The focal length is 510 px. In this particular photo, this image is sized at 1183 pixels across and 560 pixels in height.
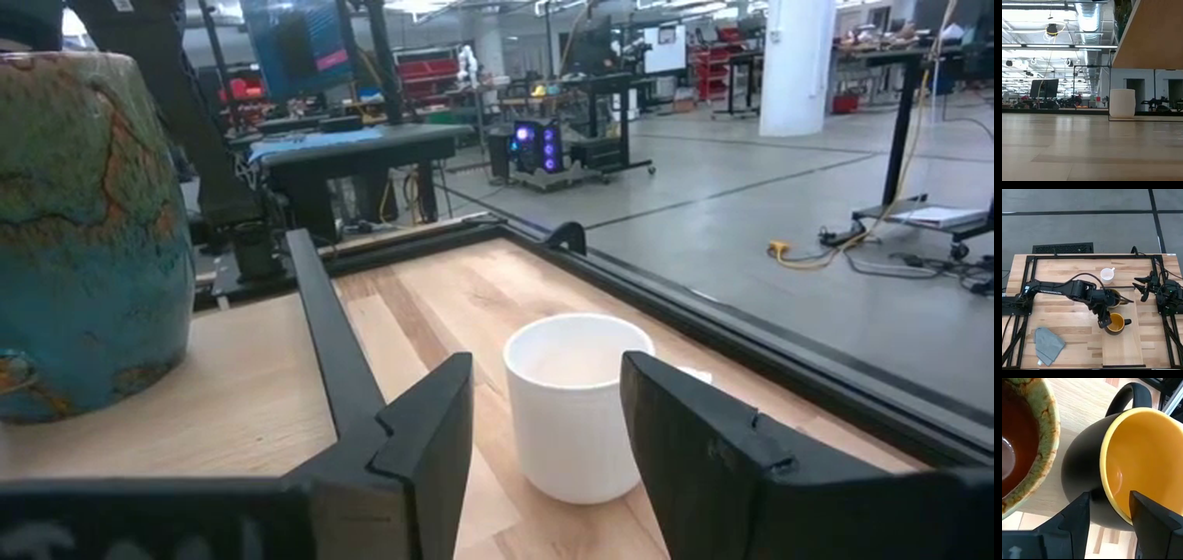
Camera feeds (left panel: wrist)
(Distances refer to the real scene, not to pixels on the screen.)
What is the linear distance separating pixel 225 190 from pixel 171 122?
10.2cm

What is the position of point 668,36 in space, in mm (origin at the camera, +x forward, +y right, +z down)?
(5475, 1853, -2683)

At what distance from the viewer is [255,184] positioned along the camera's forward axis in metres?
0.660

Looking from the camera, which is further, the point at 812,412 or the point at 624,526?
the point at 812,412

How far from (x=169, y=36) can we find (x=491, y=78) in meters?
4.972

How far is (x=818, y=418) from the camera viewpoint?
0.358 meters

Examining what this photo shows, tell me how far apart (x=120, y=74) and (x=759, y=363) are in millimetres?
439

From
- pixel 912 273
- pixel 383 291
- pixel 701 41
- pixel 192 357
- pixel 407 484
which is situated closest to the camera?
pixel 407 484

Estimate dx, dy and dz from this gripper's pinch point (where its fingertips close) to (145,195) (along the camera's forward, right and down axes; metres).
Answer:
(0.066, -0.135, -0.049)

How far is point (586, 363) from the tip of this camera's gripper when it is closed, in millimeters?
230

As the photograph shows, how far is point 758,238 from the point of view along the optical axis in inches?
124.93

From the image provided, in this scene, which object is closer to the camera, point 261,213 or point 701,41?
point 261,213

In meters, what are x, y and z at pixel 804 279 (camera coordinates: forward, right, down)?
(2.618, 1.603, -0.014)

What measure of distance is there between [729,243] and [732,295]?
29.16 inches

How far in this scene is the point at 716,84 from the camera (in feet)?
20.059

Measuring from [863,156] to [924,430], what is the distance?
5348mm

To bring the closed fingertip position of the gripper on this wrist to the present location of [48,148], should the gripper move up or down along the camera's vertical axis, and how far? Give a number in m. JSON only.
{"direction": "up", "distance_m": 0.058}

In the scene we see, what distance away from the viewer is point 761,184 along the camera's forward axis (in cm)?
419.7

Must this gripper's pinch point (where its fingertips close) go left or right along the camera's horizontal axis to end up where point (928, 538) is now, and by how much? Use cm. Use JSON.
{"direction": "right", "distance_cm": 2.2}

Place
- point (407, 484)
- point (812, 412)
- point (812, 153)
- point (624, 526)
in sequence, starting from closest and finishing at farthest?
point (407, 484) → point (624, 526) → point (812, 412) → point (812, 153)

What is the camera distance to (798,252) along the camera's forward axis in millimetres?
2906

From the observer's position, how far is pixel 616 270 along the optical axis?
0.621m

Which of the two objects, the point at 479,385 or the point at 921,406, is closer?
the point at 921,406

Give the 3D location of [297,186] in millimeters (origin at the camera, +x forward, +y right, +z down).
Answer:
(1082, -436, -207)

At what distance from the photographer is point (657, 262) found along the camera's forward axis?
301.4 cm

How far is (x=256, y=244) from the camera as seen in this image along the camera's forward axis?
681 mm

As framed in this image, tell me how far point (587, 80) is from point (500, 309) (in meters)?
4.605
